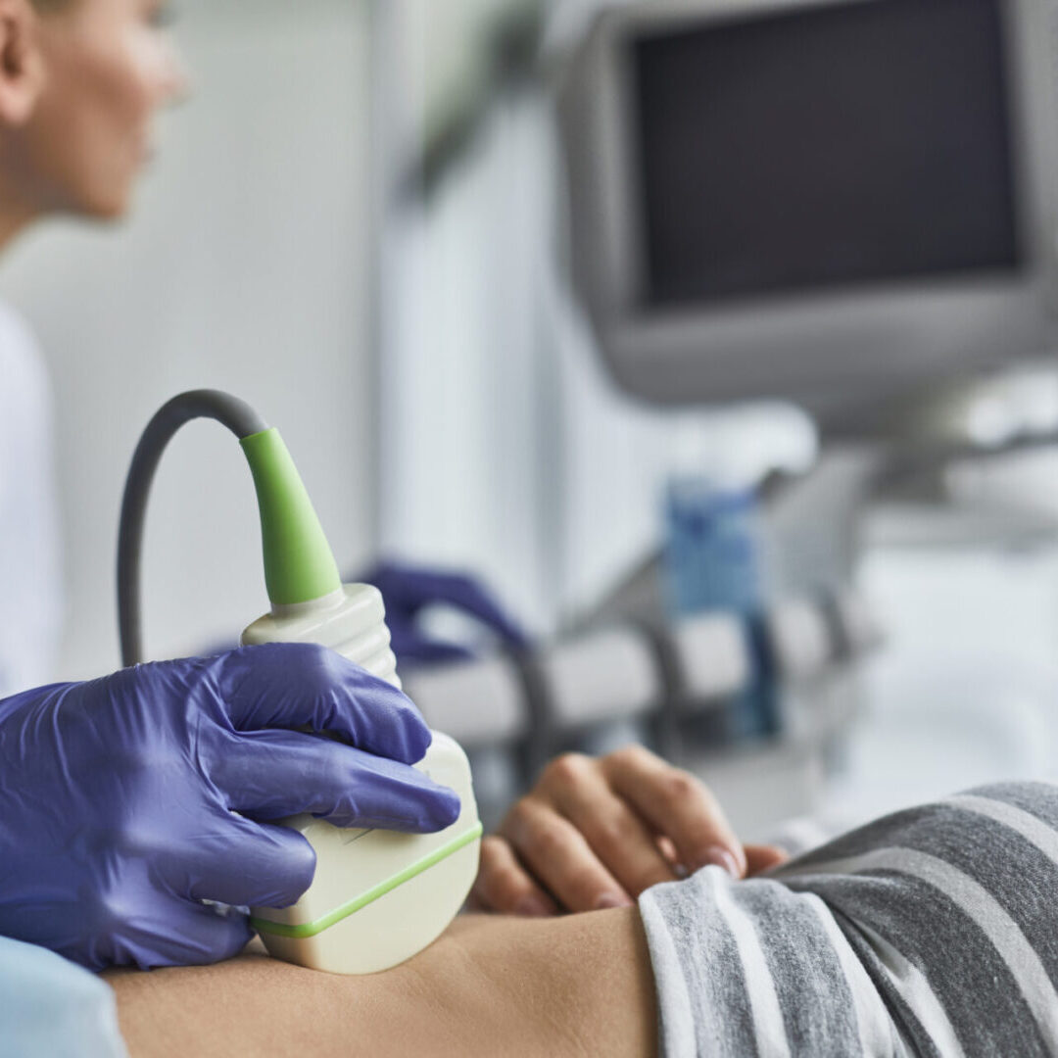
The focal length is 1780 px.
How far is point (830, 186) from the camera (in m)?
0.985
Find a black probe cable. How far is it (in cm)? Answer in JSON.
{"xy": [141, 493], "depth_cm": 50.2}
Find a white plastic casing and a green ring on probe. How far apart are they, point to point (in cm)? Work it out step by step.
White plastic casing: at (369, 864), depth ~ 45.9 cm
Green ring on probe: at (370, 893), depth ~ 45.7 cm
Offset across the image ~ 0.7 cm
Depth offset = 45.9 - 45.7 = 0.2 cm
Distance = sqrt(offset across the image**2 + depth offset**2) = sqrt(0.7**2 + 0.2**2) = 0.7 cm
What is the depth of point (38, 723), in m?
0.448
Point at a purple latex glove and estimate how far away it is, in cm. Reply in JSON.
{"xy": [435, 594], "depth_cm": 98.9}
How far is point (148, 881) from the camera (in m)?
0.438
